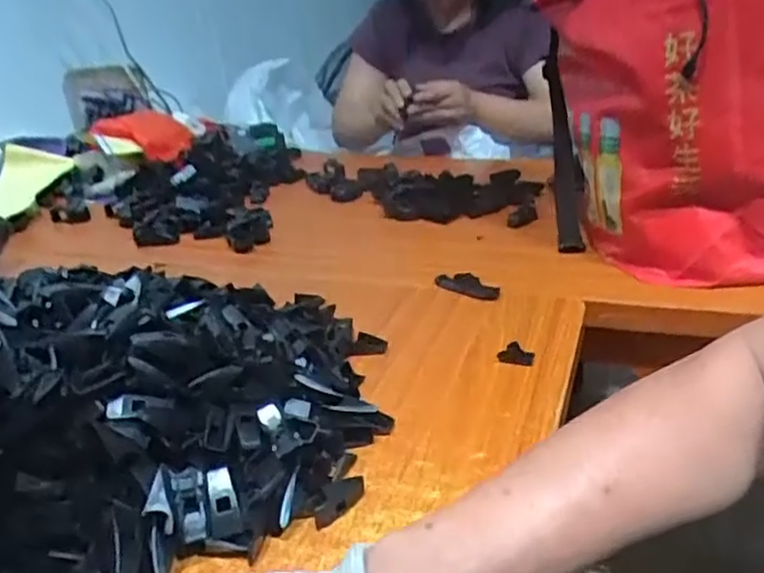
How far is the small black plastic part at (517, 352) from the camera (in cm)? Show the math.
Opposite edges: (496, 354), (534, 360)
Physical size: about 3.3 cm
Apparent size = sqrt((534 - 496)^2 + (360 - 354)^2) = 38 px
Focal length: about 680 px
Distance = focal length * physical size / apparent size = 680 * 3.3 / 38 = 59.1 cm
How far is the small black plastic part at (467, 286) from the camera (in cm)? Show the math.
Opposite edges: (436, 276), (499, 296)
Physical size: about 6.9 cm
Apparent size = sqrt((499 - 436)^2 + (296 - 276)^2) = 66 px
Distance = focal length * physical size / apparent size = 680 * 6.9 / 66 = 71.1 cm
